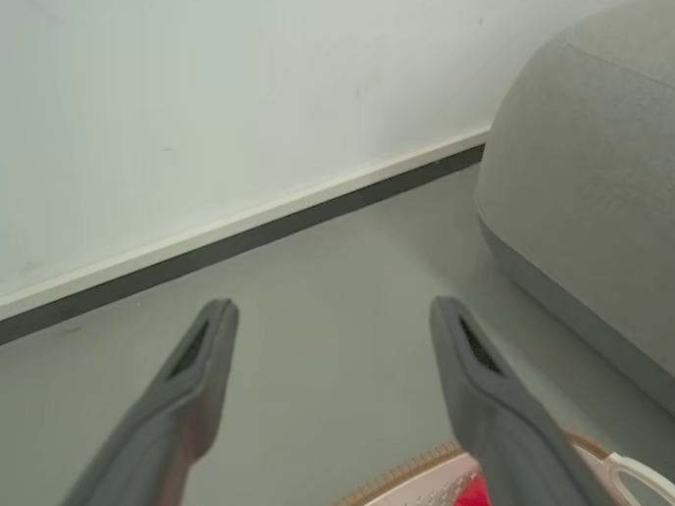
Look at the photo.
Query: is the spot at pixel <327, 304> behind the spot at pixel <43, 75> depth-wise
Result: yes
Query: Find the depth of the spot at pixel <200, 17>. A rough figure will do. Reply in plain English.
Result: Looks like 0.52 m.
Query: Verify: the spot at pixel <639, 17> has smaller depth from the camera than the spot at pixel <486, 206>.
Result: yes
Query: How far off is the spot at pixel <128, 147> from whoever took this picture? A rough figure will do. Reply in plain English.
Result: I'd say 0.56 m.
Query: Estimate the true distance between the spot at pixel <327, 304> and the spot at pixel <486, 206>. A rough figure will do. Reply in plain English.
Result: 0.24 m
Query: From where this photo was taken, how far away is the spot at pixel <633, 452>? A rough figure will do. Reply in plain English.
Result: Somewhere near 0.50 m.
